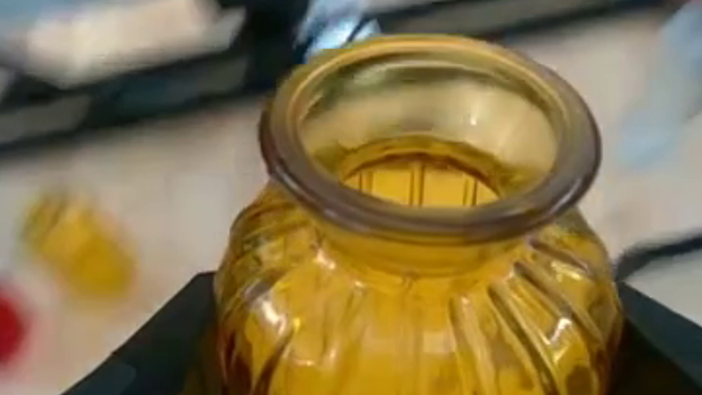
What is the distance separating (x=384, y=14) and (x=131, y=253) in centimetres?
32.9

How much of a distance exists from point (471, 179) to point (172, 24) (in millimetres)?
631

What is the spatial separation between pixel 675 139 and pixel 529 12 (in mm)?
178

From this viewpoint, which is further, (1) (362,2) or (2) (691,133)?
(1) (362,2)

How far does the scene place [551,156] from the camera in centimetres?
7.6

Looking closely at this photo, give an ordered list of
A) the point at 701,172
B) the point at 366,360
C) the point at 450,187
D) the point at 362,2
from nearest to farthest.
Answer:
the point at 366,360 → the point at 450,187 → the point at 701,172 → the point at 362,2

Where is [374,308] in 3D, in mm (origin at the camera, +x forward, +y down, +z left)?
(71, 12, -3)

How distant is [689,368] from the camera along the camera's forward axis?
7.1 centimetres

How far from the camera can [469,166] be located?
89 mm

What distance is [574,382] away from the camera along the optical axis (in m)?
0.07

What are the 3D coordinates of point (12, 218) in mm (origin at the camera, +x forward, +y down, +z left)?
(554, 19, 304)

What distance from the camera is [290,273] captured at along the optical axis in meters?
0.08

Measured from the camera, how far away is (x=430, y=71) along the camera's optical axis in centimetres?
8.6

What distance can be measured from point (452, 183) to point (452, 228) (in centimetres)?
2.5

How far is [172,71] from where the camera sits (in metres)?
0.61

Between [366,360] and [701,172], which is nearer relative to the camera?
[366,360]

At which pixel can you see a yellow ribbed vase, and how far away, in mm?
(409, 310), 70 mm

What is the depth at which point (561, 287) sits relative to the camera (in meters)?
0.08
